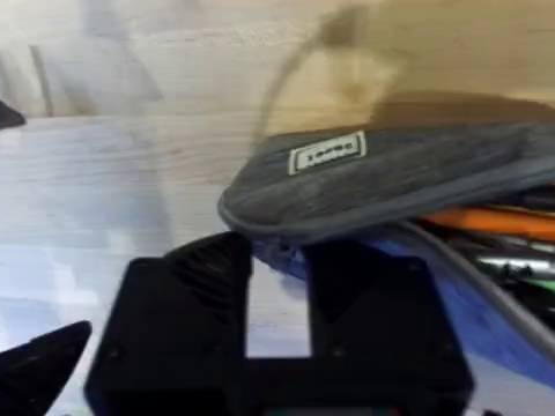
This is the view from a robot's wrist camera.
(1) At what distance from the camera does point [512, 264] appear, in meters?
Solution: About 0.199 m
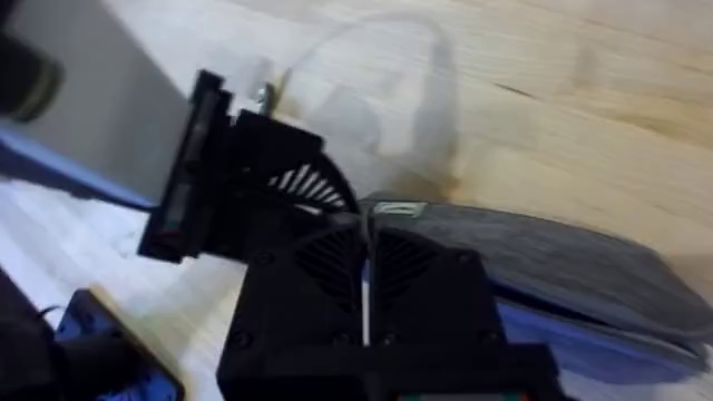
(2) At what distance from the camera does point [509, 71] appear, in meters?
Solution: About 0.318 m
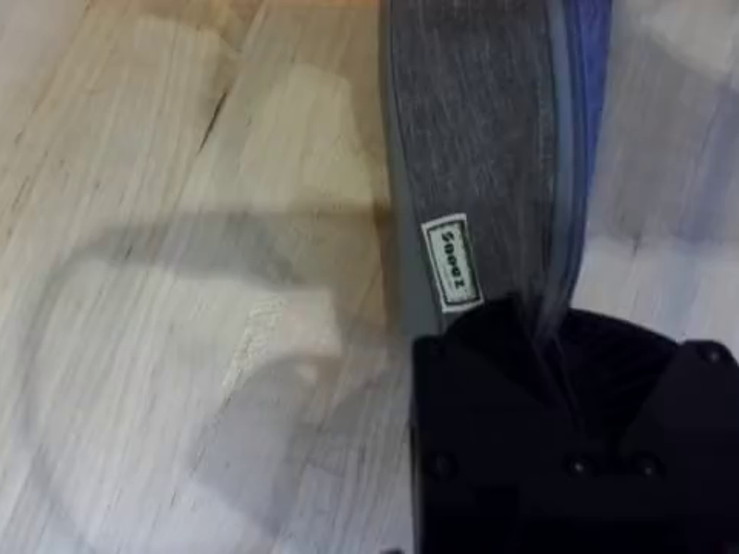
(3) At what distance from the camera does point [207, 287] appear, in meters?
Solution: About 0.249 m
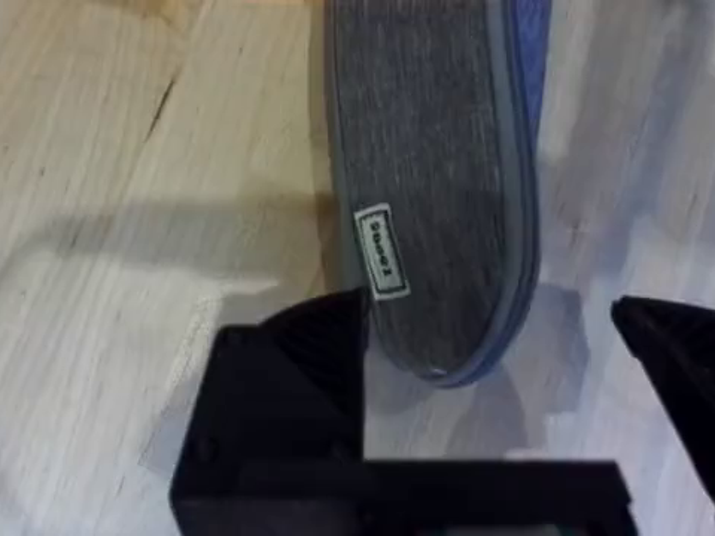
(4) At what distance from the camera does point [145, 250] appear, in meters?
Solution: About 0.240 m
